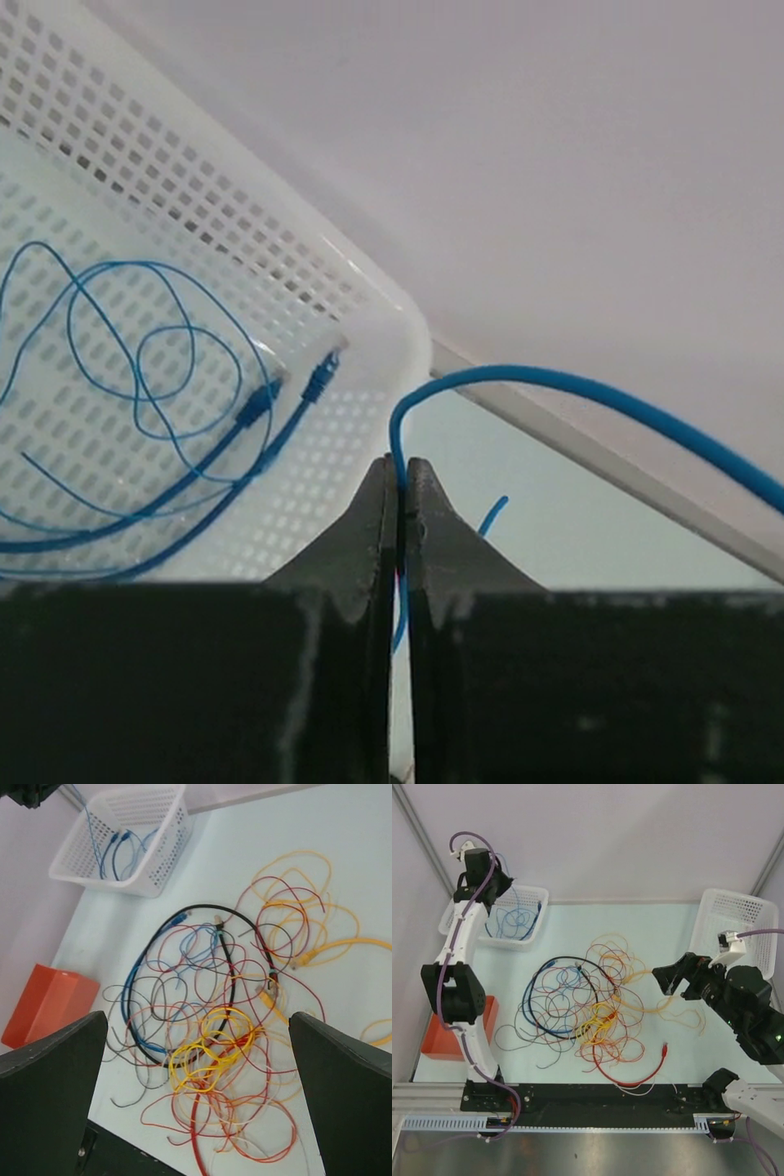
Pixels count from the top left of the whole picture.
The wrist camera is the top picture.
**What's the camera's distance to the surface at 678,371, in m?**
About 0.420 m

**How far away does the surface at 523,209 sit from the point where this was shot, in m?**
About 0.329 m

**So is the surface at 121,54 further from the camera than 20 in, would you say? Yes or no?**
No

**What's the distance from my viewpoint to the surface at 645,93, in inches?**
About 9.7 in

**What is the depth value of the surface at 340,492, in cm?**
About 33.2 cm

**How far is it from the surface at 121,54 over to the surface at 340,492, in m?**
About 0.229 m

